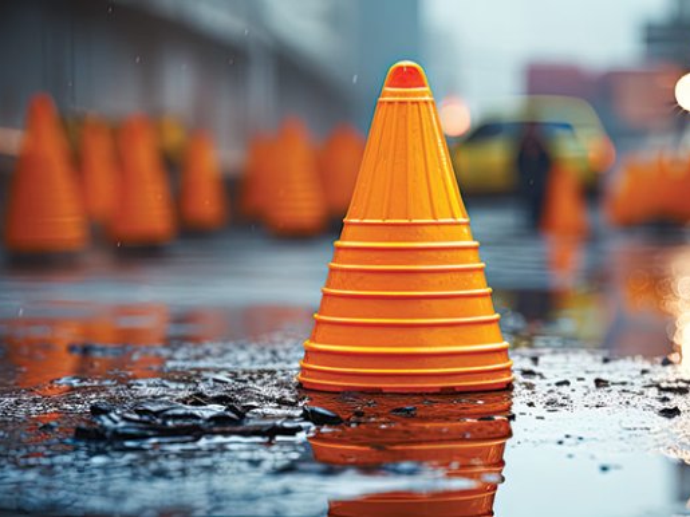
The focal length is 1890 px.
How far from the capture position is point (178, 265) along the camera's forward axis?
17.9m

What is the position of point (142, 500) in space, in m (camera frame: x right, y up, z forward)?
(-0.52, -0.62, 4.85)

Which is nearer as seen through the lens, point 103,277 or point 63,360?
point 63,360

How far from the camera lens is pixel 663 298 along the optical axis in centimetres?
1350

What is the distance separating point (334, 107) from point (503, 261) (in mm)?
55970

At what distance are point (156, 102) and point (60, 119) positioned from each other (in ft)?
30.3

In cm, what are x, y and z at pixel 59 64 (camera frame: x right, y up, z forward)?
(-481, 327, 3210)

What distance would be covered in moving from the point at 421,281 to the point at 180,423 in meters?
1.53

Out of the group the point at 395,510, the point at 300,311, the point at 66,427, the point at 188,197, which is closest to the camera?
the point at 395,510

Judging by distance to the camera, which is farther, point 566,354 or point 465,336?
point 566,354

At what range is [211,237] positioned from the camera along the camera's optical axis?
82.8ft

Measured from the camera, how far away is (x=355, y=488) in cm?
503

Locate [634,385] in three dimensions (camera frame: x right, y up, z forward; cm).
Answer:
(118, -52, 766)

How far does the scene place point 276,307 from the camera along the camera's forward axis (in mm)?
12417

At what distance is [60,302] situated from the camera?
42.5 feet

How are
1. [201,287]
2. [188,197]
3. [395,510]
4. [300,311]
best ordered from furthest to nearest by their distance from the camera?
[188,197] → [201,287] → [300,311] → [395,510]

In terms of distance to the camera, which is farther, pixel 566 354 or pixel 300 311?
pixel 300 311

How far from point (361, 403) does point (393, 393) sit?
35cm

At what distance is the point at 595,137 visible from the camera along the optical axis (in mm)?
35377

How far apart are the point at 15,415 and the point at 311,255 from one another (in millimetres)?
13554

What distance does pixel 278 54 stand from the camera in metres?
52.6

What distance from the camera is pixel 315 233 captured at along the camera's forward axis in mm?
24110

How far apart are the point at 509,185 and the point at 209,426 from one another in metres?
31.1
